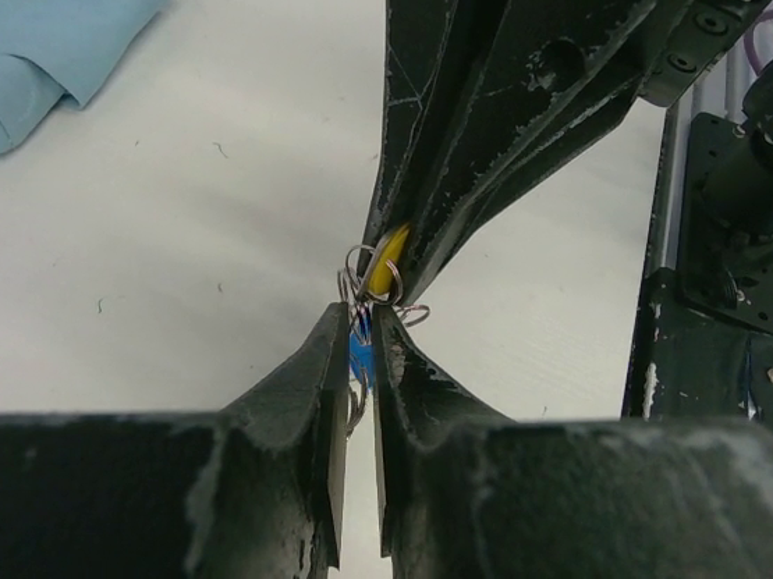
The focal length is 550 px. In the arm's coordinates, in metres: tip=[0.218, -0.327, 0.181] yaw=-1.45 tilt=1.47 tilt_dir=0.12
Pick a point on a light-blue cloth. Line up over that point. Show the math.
Light-blue cloth: pixel (32, 0)
Spot straight below the gripper: (359, 314)
Gap right in the picture ≈ -0.227 m
Gap up in the picture ≈ 0.291 m
Picture right, in the arm's axes = (cos(yaw), sin(yaw)) = (cos(-1.45), sin(-1.45)) = (0.121, -0.993)
Picture up, in the arm's axes = (-sin(yaw), cos(yaw)) = (0.993, 0.121)
Move = gap right * picture right + gap up * picture up = -0.227 * (0.121, -0.993) + 0.291 * (0.993, 0.121) = (0.261, 0.261) m
Target = tip + move = (0.218, -0.327) + (0.261, 0.261) = (0.479, -0.066) m
Distance to move = sqrt(0.261^2 + 0.261^2) = 0.369 m
Lined up before the move (within 0.02 m)? 0.369 >= 0.02, so no
